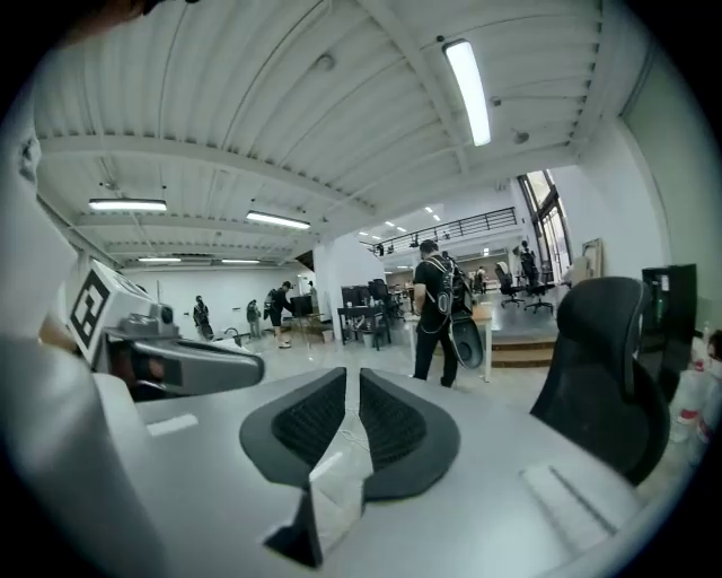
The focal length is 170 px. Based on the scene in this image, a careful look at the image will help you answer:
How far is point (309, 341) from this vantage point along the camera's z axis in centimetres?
421.4

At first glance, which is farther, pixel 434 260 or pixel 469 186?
pixel 469 186

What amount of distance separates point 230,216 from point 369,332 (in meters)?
3.49

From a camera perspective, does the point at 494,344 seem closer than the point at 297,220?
Yes

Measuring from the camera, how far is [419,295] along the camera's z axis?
5.023ft

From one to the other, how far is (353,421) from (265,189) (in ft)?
10.27

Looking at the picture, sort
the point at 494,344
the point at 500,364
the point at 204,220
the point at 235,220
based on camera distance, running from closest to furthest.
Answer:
1. the point at 500,364
2. the point at 494,344
3. the point at 204,220
4. the point at 235,220

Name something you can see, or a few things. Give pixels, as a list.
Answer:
- thin slit [355, 391]

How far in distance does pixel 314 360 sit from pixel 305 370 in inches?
16.37

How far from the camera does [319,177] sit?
220.0cm

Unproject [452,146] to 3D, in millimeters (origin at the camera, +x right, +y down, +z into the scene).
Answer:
(1138, -1646, 1538)

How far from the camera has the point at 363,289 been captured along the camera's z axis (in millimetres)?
5297

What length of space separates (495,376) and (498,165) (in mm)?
3003

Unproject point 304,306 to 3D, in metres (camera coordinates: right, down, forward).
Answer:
(-1.255, 0.528, 3.856)

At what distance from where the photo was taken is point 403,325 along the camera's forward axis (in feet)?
12.06

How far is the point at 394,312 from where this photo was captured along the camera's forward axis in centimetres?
403.8

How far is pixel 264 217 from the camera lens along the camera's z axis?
94.75 inches

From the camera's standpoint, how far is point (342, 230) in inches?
156.73
